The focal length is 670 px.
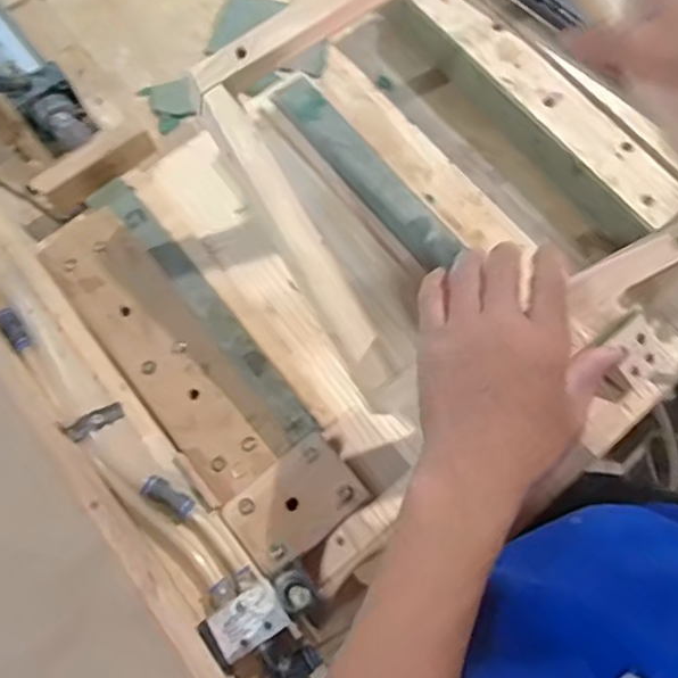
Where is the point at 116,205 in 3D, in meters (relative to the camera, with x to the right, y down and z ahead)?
(-0.225, -0.139, 0.672)

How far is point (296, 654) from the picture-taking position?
0.51 meters

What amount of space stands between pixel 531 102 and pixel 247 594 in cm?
51.4

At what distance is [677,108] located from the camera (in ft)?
1.40

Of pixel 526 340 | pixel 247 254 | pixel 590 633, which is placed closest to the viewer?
pixel 590 633

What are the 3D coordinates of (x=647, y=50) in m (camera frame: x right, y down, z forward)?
(0.201, -0.189, 0.414)

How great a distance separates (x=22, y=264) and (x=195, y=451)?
23.1 cm

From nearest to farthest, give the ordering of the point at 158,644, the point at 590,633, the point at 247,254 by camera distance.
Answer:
the point at 590,633, the point at 158,644, the point at 247,254

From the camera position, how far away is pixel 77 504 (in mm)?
496

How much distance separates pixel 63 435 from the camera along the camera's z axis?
54.0 centimetres

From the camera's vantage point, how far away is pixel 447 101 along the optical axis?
732 mm

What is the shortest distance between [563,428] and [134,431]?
34.0 centimetres

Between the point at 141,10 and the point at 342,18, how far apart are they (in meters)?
0.41

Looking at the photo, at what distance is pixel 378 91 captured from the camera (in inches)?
29.00

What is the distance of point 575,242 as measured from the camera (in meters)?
0.70

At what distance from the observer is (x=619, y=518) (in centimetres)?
49.0

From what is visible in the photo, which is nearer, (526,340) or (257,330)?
(526,340)

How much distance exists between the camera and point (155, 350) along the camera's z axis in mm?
592

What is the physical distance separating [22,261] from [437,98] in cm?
46.4

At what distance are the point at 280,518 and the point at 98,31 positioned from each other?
58.6 centimetres

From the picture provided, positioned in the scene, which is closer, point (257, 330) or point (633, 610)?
point (633, 610)

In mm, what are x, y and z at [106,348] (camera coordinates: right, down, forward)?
(-201, 4, 589)

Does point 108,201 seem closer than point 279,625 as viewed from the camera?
No
